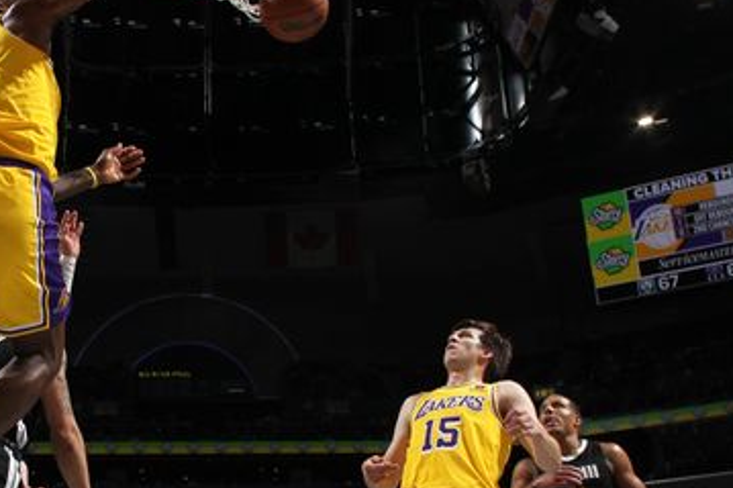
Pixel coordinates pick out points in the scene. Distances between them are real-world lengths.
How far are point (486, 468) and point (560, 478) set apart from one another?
0.66m

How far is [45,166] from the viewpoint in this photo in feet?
14.3

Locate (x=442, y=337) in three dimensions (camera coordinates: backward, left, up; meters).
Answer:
(-36.90, -2.24, -2.85)

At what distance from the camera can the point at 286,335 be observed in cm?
3625

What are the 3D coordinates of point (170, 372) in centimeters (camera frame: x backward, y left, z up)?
(-3534, 581, -382)

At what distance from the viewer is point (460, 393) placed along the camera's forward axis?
5.49 meters

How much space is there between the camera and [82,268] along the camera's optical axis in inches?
1342

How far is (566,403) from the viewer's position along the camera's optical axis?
7375 millimetres

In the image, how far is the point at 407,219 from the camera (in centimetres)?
3349

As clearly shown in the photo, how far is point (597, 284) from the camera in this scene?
2913cm

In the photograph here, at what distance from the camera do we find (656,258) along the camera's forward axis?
28669 mm

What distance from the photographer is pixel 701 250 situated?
92.8 ft

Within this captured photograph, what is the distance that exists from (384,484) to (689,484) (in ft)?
95.0

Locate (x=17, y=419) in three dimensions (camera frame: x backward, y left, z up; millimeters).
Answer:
(-4194, 1252, -630)
